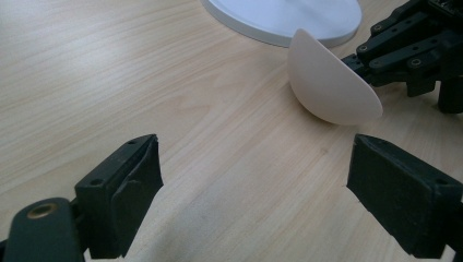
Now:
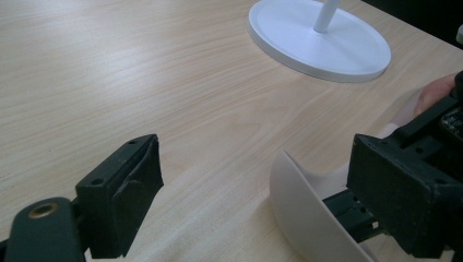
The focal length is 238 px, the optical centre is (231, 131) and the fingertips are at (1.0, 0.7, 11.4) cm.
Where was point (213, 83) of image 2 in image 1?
[155, 61]
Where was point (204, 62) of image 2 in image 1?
[145, 37]
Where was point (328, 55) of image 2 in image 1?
[289, 18]
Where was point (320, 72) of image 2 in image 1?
[283, 40]
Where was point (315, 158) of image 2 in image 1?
[274, 140]
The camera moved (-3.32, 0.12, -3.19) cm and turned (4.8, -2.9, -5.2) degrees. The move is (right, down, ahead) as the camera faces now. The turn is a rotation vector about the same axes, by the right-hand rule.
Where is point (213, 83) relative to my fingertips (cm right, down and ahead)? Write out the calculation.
In image 1: (155, 61)
Lens distortion: small
With the camera's turn undone = (155, 61) rotated by (-4.8, 2.9, 5.2) degrees = (175, 77)
Disparity in x = 175 - 213 = -38 px
Pixels from centre = 175 - 231 = -56 px
Depth = (focal length · move right - pixels from centre · move ahead) / disparity = (238 · (-3.32) - (-56) · (-3.19)) / (-38) = (-790.16 - 178.64) / (-38) = -968.8 / (-38) = 25.5 cm
Right of the camera = (x - centre x) · depth / focal length = (213 - 231) · 25.5 / 238 = -1.9 cm
Down from the camera = (y - centre y) · depth / focal length = (83 - 131) · 25.5 / 238 = -5.1 cm
Offset = (right, down, depth) - fingertips = (-1.9, -5.1, 25.5) - (1.0, 0.7, 11.4) = (-2.9, -5.8, 14.1) cm
Between the fingers? no
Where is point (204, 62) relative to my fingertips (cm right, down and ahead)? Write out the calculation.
In image 1: (145, 37)
Lens distortion: small
With the camera's turn undone = (145, 37) rotated by (-4.8, 2.9, 5.2) degrees = (168, 54)
Disparity in x = 168 - 204 = -36 px
Pixels from centre = 168 - 231 = -63 px
Depth = (focal length · move right - pixels from centre · move ahead) / disparity = (238 · (-3.32) - (-63) · (-3.19)) / (-36) = (-790.16 - 200.97) / (-36) = -991.13 / (-36) = 27.5 cm
Right of the camera = (x - centre x) · depth / focal length = (204 - 231) · 27.5 / 238 = -3.1 cm
Down from the camera = (y - centre y) · depth / focal length = (62 - 131) · 27.5 / 238 = -8.0 cm
Offset = (right, down, depth) - fingertips = (-3.1, -8.0, 27.5) - (1.0, 0.7, 11.4) = (-4.1, -8.7, 16.1) cm
Between the fingers? no
